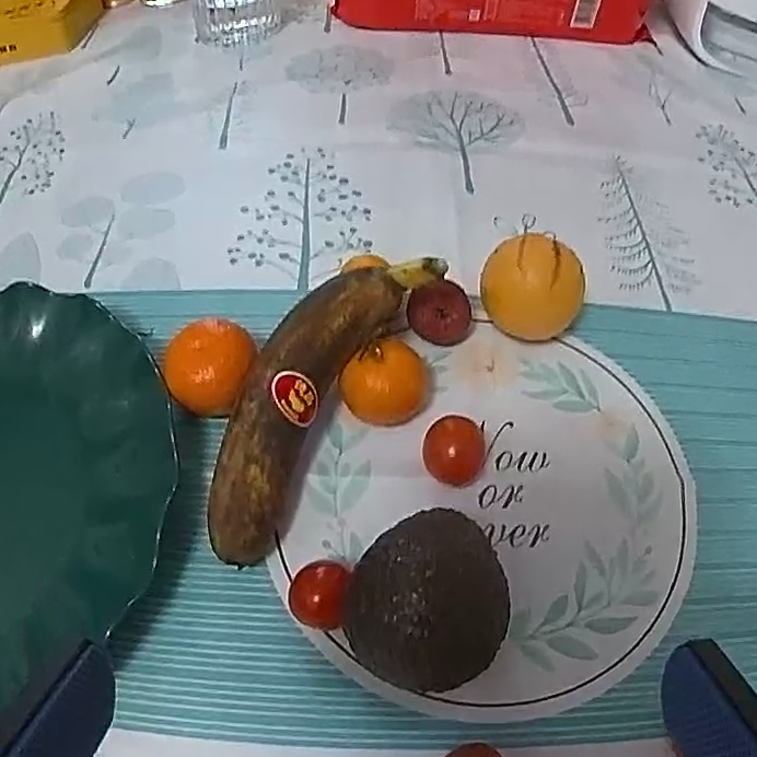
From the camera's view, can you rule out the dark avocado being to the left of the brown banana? yes
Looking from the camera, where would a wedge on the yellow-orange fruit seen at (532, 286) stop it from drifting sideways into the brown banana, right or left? left
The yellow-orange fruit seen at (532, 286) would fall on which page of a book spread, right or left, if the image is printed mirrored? left
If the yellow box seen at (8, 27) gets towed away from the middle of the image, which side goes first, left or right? left
